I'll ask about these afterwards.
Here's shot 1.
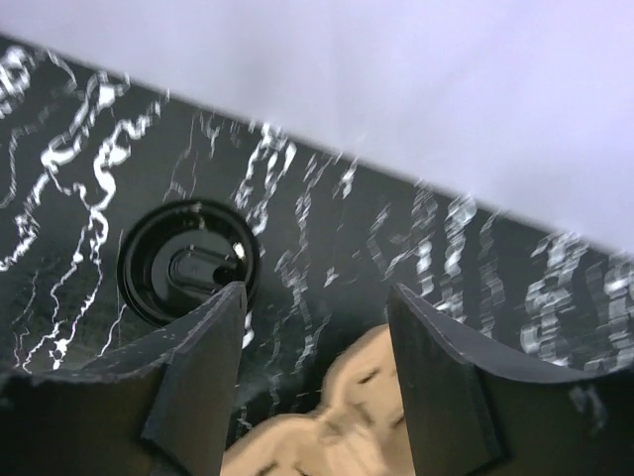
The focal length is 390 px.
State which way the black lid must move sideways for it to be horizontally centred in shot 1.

right

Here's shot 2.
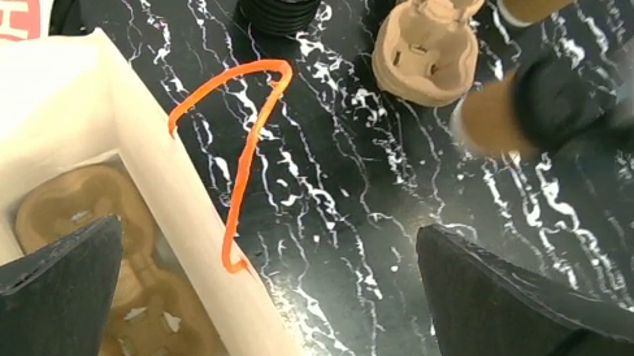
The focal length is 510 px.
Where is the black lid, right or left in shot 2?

right

